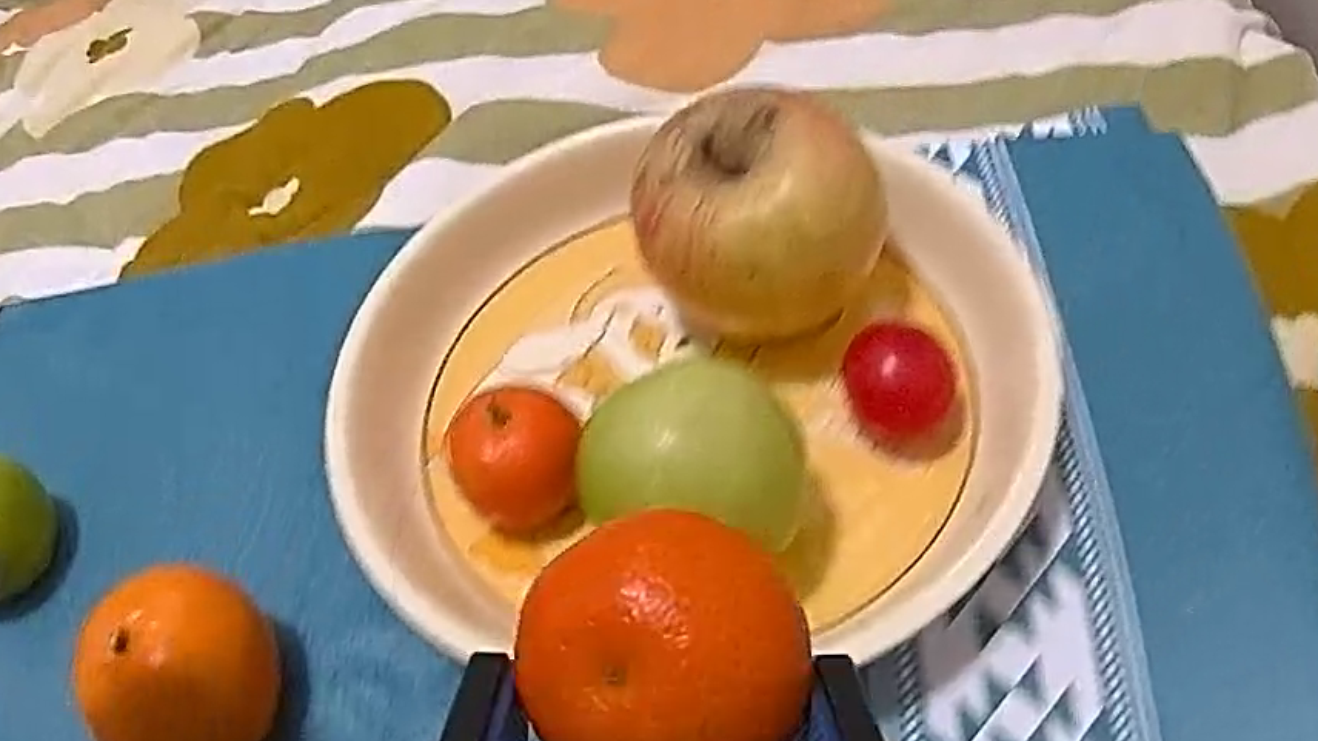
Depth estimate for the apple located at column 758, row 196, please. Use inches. 9 in
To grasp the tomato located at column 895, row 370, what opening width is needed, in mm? 30 mm
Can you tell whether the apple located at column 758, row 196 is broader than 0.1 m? no
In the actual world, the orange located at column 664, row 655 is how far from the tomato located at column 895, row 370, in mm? 156 mm
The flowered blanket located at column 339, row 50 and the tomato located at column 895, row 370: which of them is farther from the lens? the flowered blanket
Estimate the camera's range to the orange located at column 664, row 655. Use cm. 10 cm
